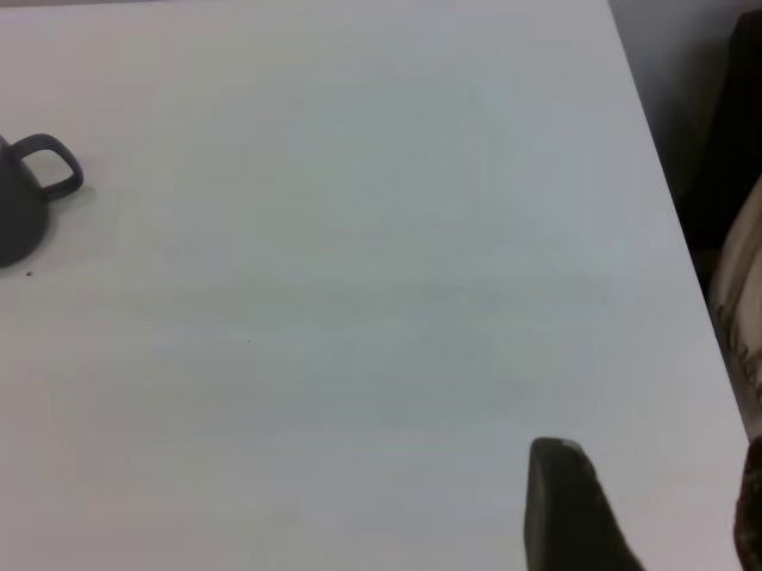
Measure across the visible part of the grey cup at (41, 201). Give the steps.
Physical size ≈ 8.4 cm
Edge pixels: (41, 133), (41, 242)
Size in pixels = 242 − 133 = 109 px
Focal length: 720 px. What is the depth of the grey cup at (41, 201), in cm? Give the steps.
Depth = focal length × physical size ÷ size in pixels = 720 × 8.4 ÷ 109 = 55.5 cm
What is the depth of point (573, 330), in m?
0.525
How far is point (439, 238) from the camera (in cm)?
56.9
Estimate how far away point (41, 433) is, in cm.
49.2
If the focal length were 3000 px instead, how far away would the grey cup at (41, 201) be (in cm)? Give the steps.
Depth = focal length × physical size ÷ size in pixels = 3000 × 8.4 ÷ 109 = 231.2 cm
